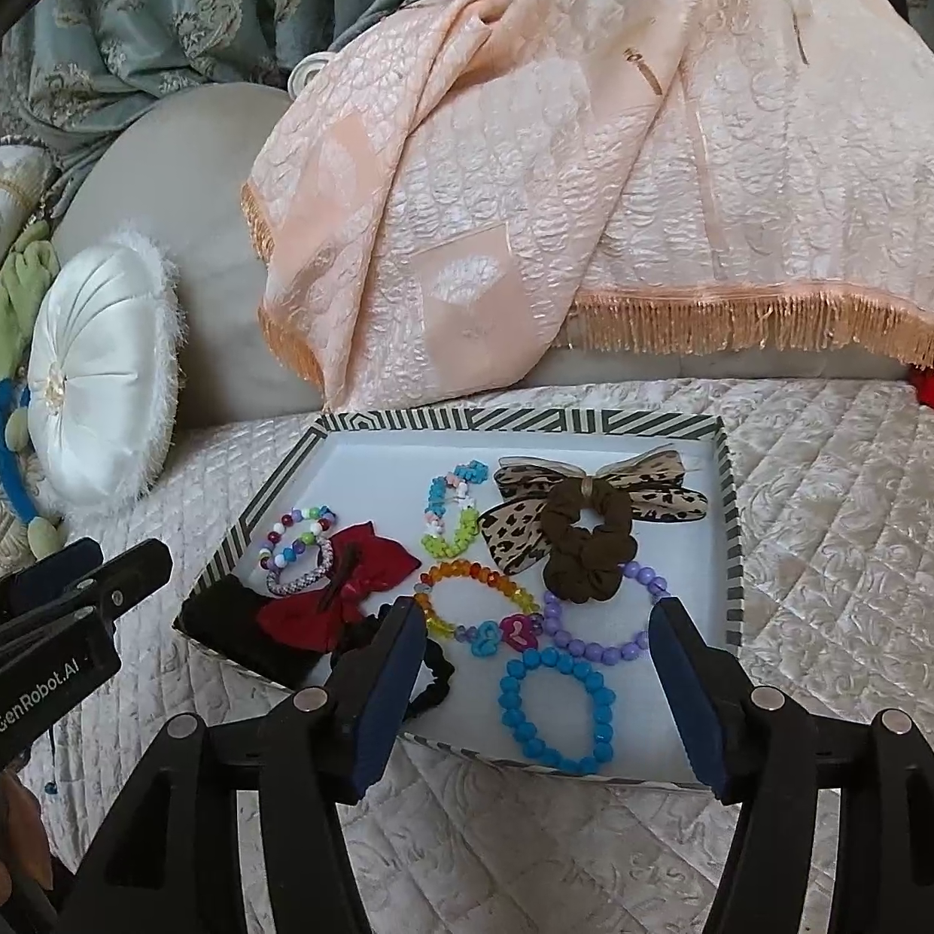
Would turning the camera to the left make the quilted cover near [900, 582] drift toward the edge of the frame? yes
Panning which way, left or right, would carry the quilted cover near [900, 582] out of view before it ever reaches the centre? left
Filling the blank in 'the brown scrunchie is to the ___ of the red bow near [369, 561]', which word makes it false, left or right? left
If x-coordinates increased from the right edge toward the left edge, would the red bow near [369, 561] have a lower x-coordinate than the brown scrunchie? no
